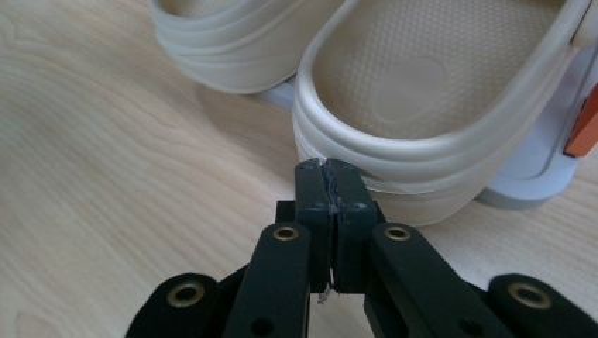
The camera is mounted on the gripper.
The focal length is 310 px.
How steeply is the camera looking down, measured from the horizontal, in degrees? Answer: 62°.
